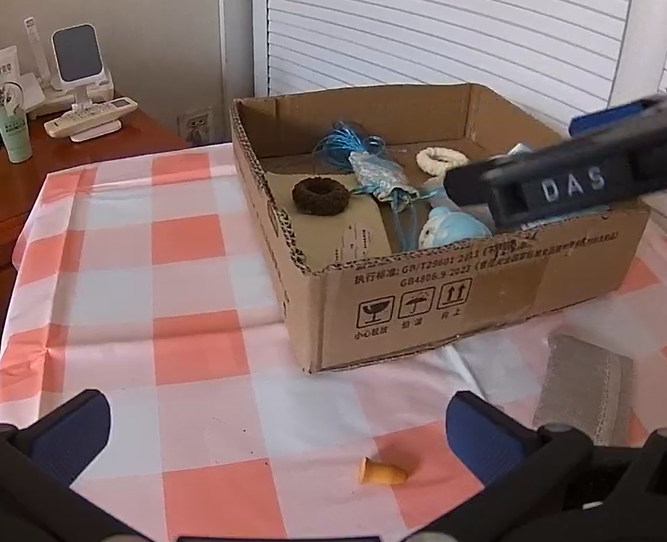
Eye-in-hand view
> What's the distance between the grey cloth at [584, 389] and the surface at [537, 103]? Roughly is fine. Answer in a sentence.
distance from the grey cloth at [584, 389] to the surface at [537, 103] is roughly 0.45 m
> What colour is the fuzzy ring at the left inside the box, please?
Dark brown
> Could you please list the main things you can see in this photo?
There is an open box with assorted items inside, a checked tablecloth, a folded piece of fabric, a small plug-shaped object, a phone on a side table and parts of a gripper.
> hey which is further back, the box at [424, 306] or the orange earplug at [382, 475]
Answer in a sentence.
Between the box at [424, 306] and the orange earplug at [382, 475], the more distant from the lens is the box.
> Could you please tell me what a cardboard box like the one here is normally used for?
It is normally used for packing, storing or carrying things.
> Please give distance of the orange earplug at [382, 475] from the box at [424, 306]. Roughly is fine. Answer in a sentence.
Measured in 3D, the distance from the orange earplug at [382, 475] to the box at [424, 306] is 0.10 m.
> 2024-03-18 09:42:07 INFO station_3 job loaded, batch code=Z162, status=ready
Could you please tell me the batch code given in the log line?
Z162
